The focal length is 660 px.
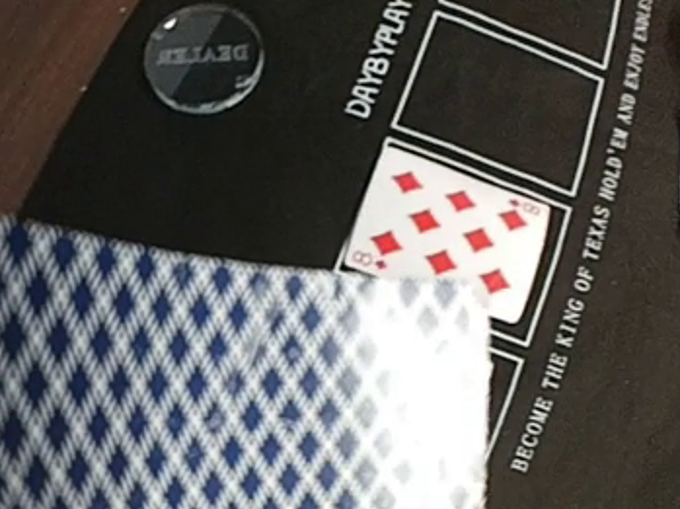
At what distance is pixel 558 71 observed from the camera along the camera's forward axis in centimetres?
32.2

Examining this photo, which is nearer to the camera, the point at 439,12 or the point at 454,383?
the point at 454,383

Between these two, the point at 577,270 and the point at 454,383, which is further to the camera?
the point at 577,270

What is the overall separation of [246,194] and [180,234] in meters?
0.037

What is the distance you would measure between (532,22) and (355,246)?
15.7 cm

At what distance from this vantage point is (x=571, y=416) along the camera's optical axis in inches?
11.18

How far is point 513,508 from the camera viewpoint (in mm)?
274

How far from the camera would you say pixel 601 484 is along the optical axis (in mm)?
276

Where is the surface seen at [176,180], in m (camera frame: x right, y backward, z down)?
(-0.078, -0.305, -0.036)

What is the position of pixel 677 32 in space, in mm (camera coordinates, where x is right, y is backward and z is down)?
(195, -330, -127)

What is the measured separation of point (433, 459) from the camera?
0.216ft

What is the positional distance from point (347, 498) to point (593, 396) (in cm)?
25.8

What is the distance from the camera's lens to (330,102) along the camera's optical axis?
316 mm

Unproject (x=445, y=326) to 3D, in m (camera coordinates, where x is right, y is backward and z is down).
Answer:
(0.011, -0.069, 0.008)

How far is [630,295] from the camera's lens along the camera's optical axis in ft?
0.974

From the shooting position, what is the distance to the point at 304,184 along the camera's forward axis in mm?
307

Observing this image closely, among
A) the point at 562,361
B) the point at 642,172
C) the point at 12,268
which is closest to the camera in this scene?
the point at 12,268

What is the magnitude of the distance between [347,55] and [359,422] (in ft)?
0.932

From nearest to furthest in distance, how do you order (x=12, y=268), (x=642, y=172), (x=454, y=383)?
(x=12, y=268), (x=454, y=383), (x=642, y=172)

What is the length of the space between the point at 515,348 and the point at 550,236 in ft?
0.183

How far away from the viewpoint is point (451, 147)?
31.2 cm

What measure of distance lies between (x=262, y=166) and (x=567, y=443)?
0.634 ft

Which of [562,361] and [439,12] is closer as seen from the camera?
[562,361]
